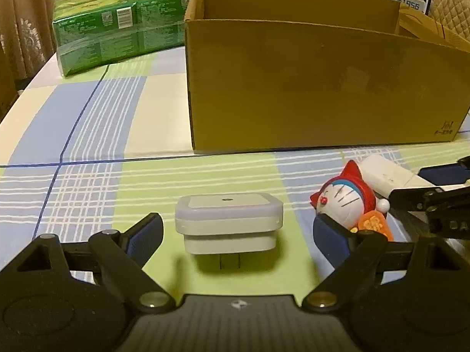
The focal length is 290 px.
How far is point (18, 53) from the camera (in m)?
1.197
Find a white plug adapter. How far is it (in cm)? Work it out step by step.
Location: (229, 223)
Edges: (175, 227), (282, 222)
Span in the image = √((282 - 175)² + (227 - 222)²) = 107 px
Physical span ≈ 6.0 cm
Depth = focal length × physical span / span in the image = 290 × 6.0 / 107 = 16.3 cm
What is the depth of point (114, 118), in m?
0.310
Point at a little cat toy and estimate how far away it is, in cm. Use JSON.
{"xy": [348, 201], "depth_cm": 18.2}
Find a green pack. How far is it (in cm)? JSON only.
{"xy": [120, 23], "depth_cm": 37.8}
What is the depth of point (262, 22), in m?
0.191
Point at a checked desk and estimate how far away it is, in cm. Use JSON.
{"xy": [101, 142], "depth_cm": 27.8}
